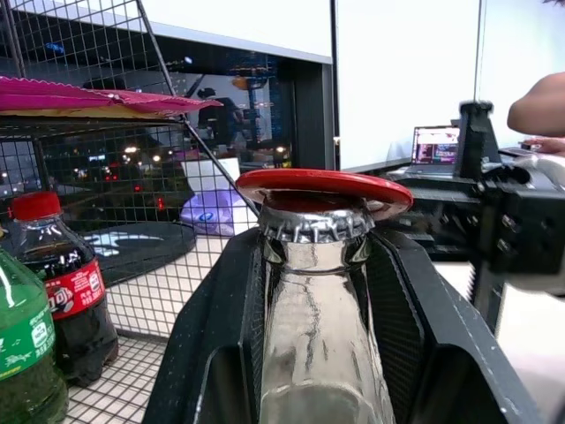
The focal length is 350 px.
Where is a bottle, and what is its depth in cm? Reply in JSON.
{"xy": [49, 249], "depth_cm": 25.8}
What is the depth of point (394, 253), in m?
0.08
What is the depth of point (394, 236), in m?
0.08
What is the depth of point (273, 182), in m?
0.08
